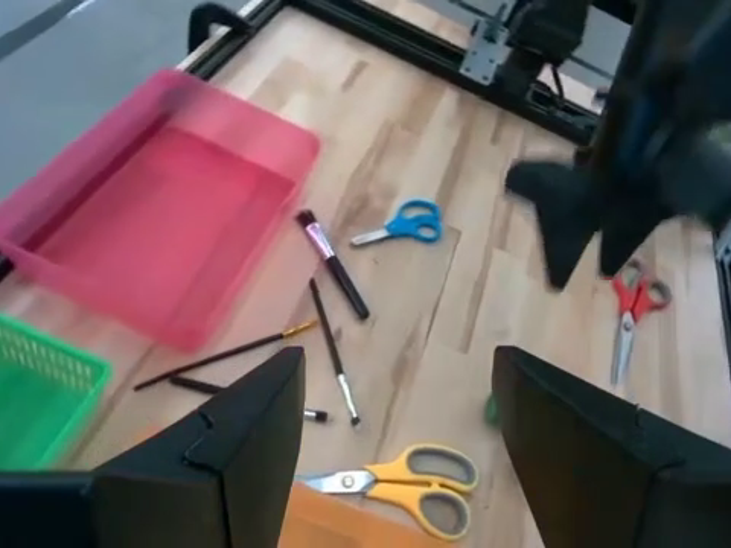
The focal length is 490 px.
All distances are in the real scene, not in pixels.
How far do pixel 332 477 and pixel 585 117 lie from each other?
648 mm

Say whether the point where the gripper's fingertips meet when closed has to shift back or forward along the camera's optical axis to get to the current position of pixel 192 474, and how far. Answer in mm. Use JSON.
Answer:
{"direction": "back", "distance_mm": 54}

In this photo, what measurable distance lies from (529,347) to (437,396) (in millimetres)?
129

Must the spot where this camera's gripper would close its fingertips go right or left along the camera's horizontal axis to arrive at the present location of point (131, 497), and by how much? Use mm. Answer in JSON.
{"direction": "left", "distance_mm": 27}

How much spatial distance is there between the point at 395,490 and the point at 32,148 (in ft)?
5.32

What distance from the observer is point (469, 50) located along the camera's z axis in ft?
2.55

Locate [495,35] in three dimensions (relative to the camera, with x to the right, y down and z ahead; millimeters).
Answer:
(215, -394, 818)

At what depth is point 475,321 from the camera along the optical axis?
0.52m

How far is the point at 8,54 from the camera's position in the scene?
1674mm

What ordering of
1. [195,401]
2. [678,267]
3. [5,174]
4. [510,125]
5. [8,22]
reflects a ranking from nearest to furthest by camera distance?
[195,401] → [678,267] → [510,125] → [5,174] → [8,22]

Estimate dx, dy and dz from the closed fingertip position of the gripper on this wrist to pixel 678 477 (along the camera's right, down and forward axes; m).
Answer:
(0.027, 0.003, -0.054)

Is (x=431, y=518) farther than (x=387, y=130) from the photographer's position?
No

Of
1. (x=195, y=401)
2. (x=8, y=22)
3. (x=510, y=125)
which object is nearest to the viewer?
(x=195, y=401)

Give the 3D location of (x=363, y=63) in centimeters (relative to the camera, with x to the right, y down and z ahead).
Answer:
(-0.4, -30.9, 72.3)

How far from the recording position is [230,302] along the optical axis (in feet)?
1.49

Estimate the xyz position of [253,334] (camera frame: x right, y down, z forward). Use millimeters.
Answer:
(-102, 55, 446)

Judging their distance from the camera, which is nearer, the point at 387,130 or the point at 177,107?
the point at 177,107

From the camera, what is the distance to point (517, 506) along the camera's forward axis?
0.43m

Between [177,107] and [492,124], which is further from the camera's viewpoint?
[492,124]

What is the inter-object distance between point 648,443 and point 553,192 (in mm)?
266

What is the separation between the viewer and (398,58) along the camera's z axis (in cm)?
75.2

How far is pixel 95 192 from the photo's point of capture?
476 mm

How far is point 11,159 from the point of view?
1.46 m

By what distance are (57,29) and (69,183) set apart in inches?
71.74

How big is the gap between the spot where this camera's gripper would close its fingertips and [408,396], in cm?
36.0

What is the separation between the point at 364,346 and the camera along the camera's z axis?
1.547 feet

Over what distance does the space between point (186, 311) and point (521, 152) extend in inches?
20.27
